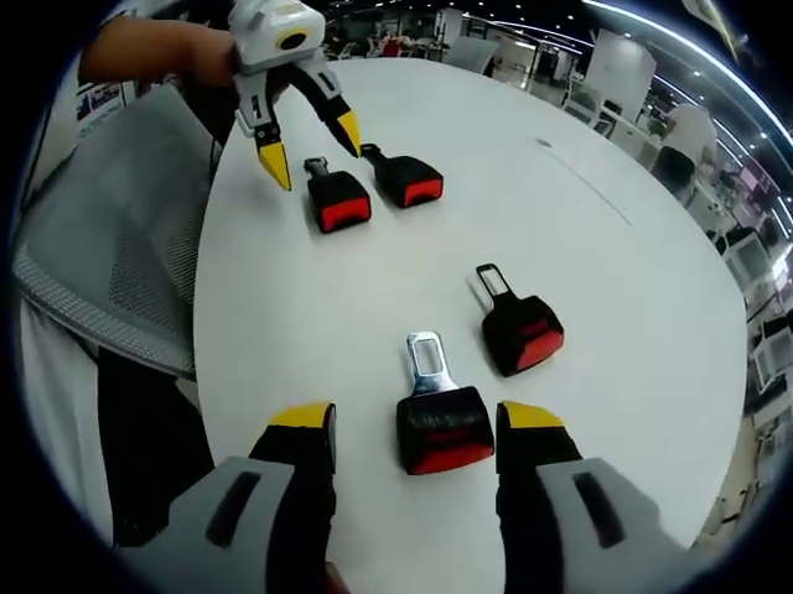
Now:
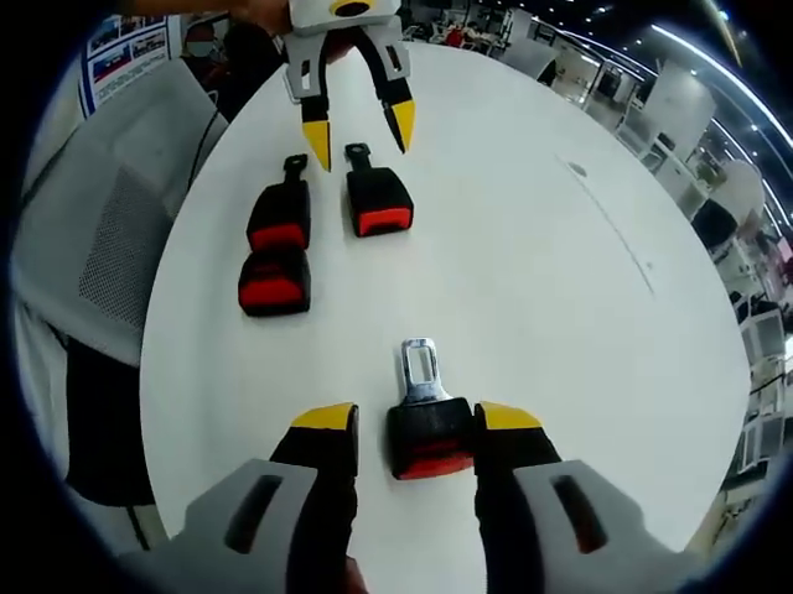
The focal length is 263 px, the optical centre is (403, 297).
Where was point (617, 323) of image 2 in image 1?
[610, 248]
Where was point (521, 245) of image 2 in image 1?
[521, 201]
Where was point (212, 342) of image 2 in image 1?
[289, 309]
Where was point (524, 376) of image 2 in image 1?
[560, 286]
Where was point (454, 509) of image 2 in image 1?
[555, 395]
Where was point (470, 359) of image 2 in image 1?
[519, 278]
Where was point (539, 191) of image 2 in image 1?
[519, 163]
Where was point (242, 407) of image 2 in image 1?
[342, 358]
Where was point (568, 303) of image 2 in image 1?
[569, 236]
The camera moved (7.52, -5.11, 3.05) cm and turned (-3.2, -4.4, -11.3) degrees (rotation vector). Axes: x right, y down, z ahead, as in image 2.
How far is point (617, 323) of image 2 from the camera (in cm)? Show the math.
In image 1: (610, 248)
Lens distortion: too large to triangulate
Depth ~ 21.5 cm
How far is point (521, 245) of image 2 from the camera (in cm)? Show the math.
In image 1: (521, 201)
Lens distortion: too large to triangulate
Depth ~ 24.6 cm
